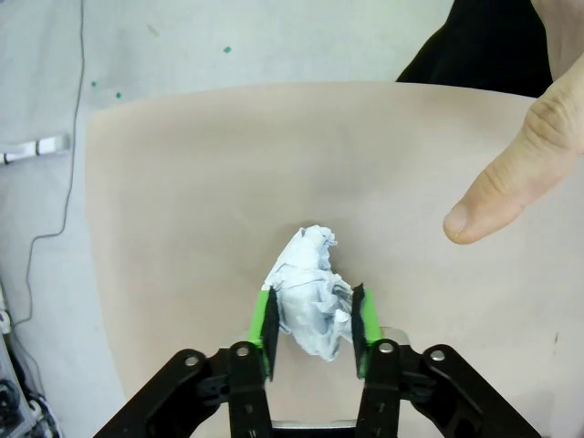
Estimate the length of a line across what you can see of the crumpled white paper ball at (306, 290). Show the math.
Actual span ≈ 6.1 cm
Edge pixels: (291, 240), (329, 360)
Span in the image = √((329 - 291)² + (360 - 240)²) = 126 px
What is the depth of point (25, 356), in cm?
116.2
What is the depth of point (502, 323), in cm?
17.8
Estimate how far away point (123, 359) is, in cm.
18.2
